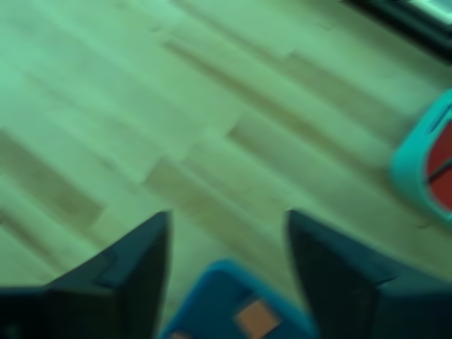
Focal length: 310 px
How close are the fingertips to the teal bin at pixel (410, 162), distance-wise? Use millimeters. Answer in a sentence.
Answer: Measured from the fingertips, the teal bin at pixel (410, 162) is 212 millimetres away.
